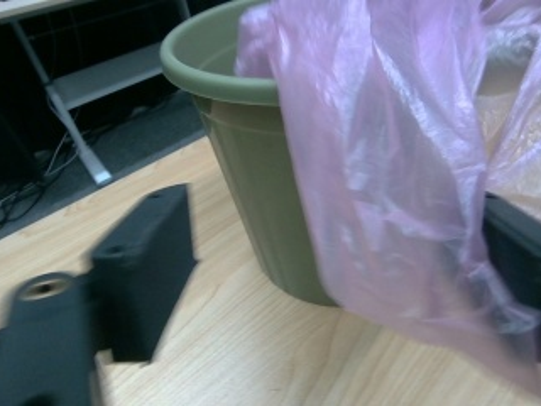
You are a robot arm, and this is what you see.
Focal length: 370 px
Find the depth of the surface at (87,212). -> About 44.8 centimeters.
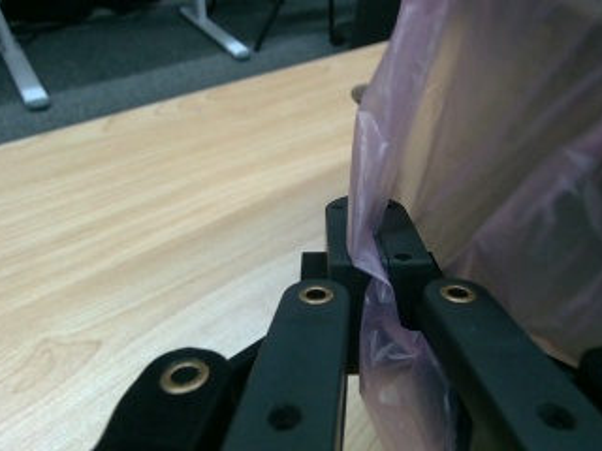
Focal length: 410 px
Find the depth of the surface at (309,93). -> About 38.7 centimeters.
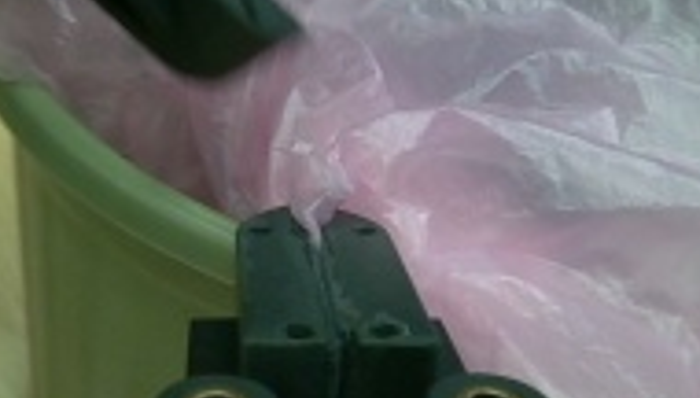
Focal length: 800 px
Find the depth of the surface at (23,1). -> About 15.9 centimeters.
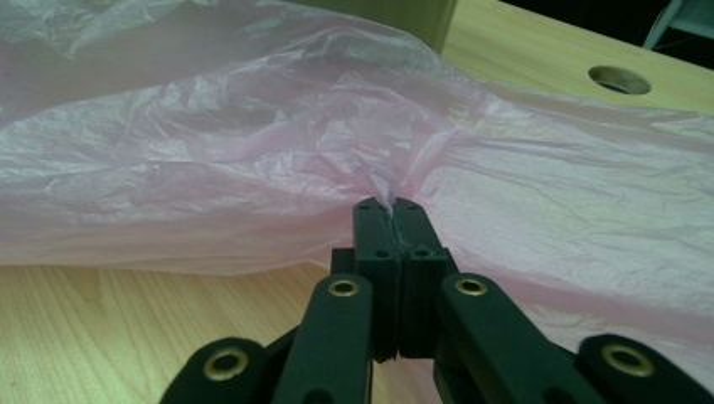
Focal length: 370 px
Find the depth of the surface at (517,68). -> About 31.9 centimeters.
